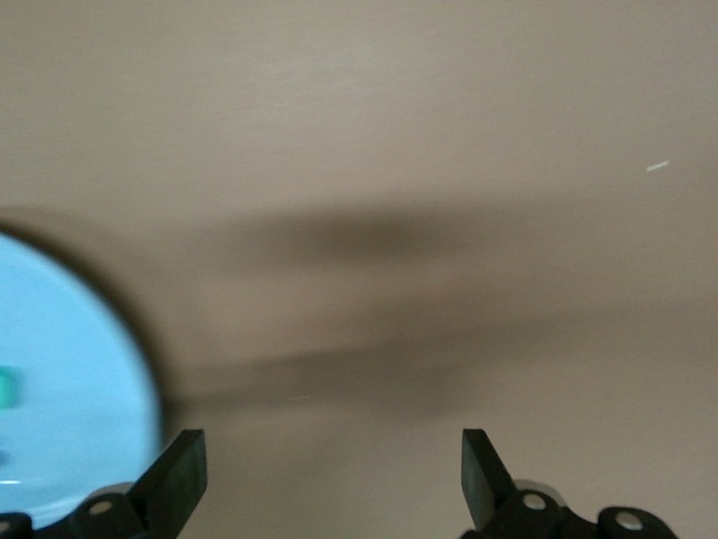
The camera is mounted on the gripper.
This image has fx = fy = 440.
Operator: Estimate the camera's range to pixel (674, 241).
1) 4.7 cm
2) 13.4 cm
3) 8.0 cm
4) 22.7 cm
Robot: 4
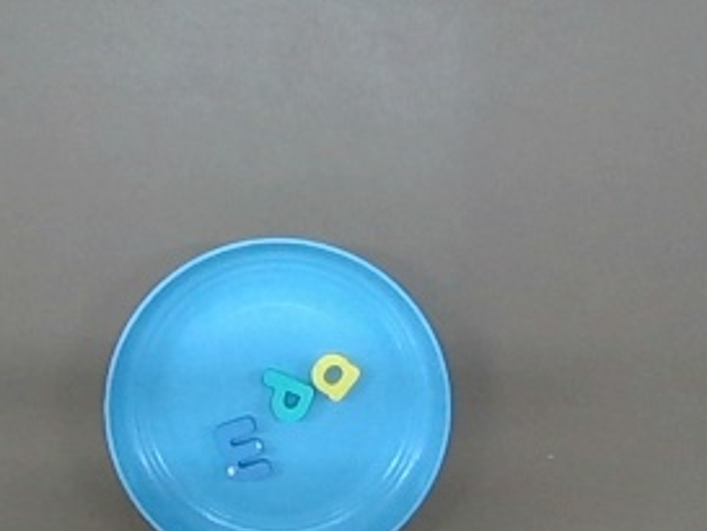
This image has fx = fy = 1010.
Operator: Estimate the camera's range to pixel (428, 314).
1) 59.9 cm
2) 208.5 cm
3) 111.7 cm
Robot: 1
